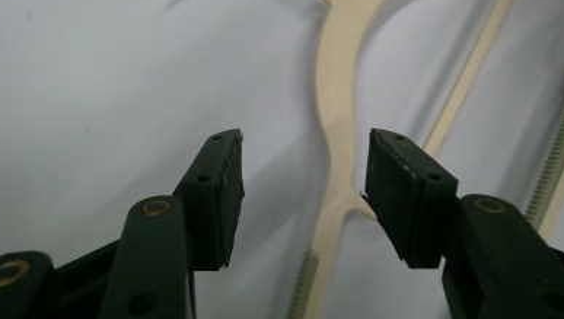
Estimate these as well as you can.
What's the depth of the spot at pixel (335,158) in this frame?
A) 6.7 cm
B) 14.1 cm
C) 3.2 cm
B
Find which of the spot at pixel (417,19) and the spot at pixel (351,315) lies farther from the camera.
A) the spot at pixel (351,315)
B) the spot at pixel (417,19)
B
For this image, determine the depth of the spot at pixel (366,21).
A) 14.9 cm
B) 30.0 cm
A
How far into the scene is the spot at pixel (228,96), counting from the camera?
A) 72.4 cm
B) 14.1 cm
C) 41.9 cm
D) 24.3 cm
B
